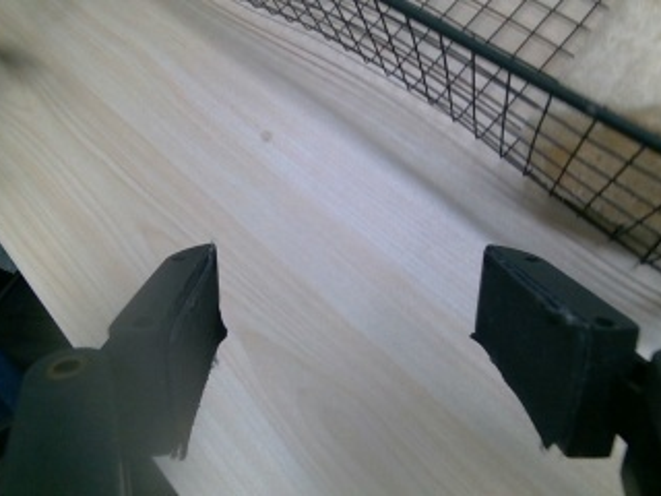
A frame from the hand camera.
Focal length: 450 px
the spot at pixel [327, 474] camera depth:
7 in.
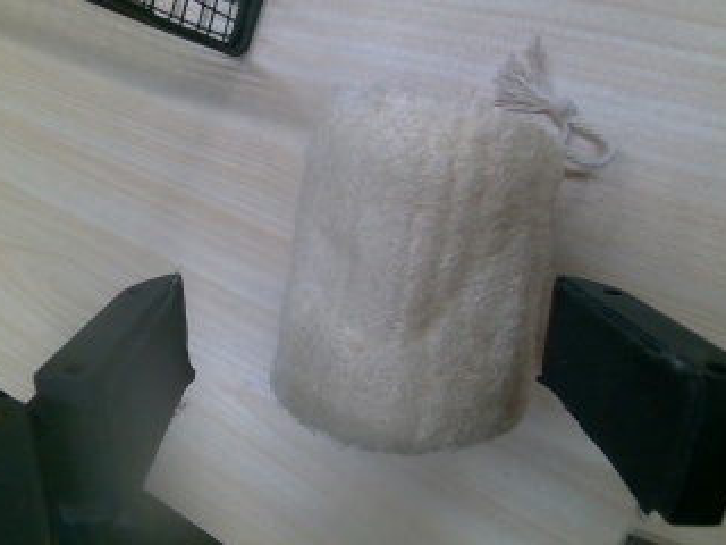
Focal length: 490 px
the spot at pixel [491, 496] camera depth:
7 in.
